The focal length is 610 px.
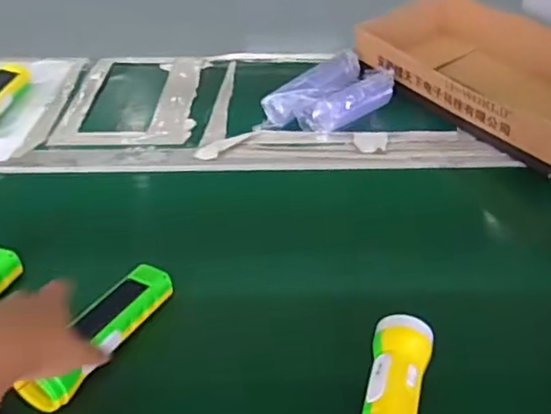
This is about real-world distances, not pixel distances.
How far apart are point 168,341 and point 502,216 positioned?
0.56 m

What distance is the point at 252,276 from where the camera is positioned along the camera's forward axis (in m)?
0.81

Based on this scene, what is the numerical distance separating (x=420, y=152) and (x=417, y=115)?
0.349ft

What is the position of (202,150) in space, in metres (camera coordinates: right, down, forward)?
(-0.095, -0.075, 0.835)

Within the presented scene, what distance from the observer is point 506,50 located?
0.97 meters

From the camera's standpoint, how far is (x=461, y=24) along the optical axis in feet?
3.38

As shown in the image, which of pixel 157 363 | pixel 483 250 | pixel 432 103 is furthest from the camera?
pixel 483 250

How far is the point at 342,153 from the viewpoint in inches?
32.03

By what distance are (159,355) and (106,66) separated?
0.50 meters

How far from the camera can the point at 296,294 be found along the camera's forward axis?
2.637ft

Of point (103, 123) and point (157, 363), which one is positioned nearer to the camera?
point (157, 363)

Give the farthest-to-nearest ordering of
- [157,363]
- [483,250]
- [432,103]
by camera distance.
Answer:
[483,250], [432,103], [157,363]

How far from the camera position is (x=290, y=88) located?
2.840ft

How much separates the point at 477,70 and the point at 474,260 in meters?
0.33

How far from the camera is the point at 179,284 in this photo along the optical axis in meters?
0.79

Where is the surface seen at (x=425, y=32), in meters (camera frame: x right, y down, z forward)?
(0.276, -0.318, 1.090)

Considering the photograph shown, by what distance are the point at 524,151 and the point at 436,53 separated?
390mm

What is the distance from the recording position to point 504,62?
3.219 ft

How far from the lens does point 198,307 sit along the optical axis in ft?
2.60

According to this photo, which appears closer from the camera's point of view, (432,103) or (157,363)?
(157,363)

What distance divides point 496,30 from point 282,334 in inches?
23.88

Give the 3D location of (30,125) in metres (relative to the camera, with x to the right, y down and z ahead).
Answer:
(-0.339, -0.113, 0.904)
